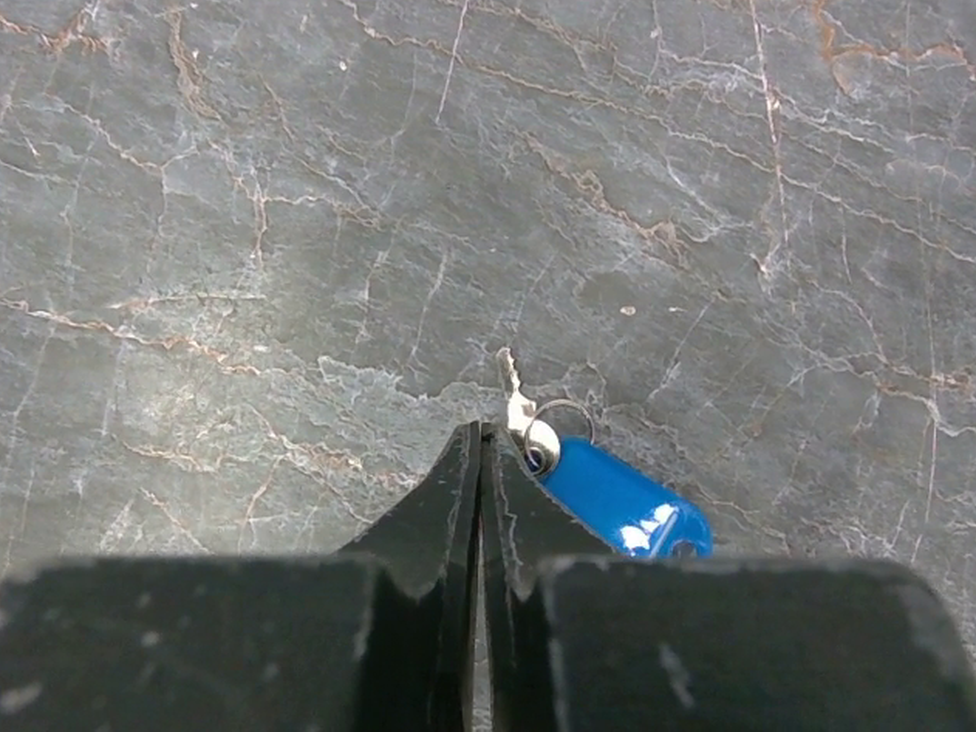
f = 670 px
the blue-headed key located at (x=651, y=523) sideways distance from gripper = 4.1 centimeters to the right
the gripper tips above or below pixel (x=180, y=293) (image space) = below
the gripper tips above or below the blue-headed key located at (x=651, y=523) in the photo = above
